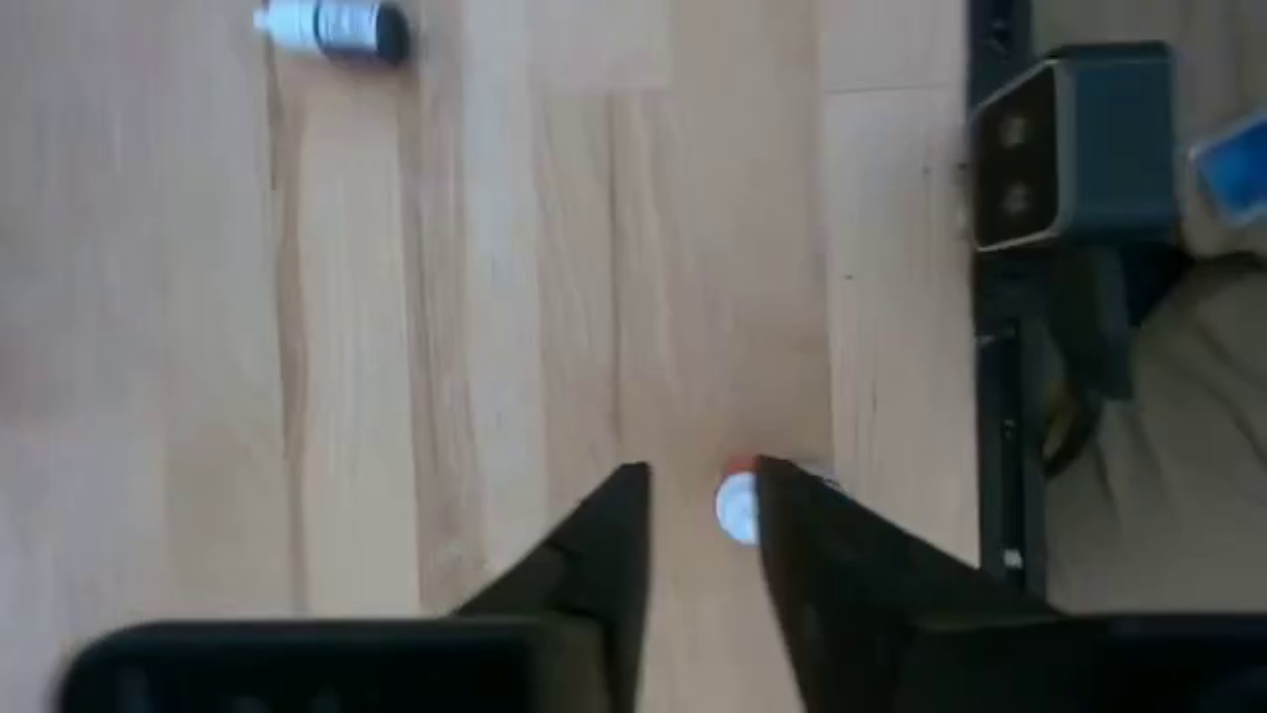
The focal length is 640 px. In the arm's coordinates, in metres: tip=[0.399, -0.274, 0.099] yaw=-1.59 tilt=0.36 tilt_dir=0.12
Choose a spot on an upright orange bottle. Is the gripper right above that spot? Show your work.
Upright orange bottle: at (737, 508)
Where the gripper would land: (687, 425)
Gap right in the image ≈ 0.012 m
Gap up in the image ≈ -0.019 m
Image right, in the arm's axes = (cos(yaw), sin(yaw)) = (cos(-1.59), sin(-1.59)) = (-0.019, -1.000)
Image up, in the arm's axes = (-sin(yaw), cos(yaw)) = (1.000, -0.019)
Move = gap right × image right + gap up × image up = 0.012 × (-0.019, -1.000) + (-0.019) × (1.000, -0.019) = (-0.019, -0.012) m
New position = tip + move = (0.399, -0.274) + (-0.019, -0.012) = (0.380, -0.286) m
Length of the move = √((-0.019)² + (-0.012)²) = 0.022 m
Lined up (within 0.02 m)? 0.022 ≥ 0.02, so no
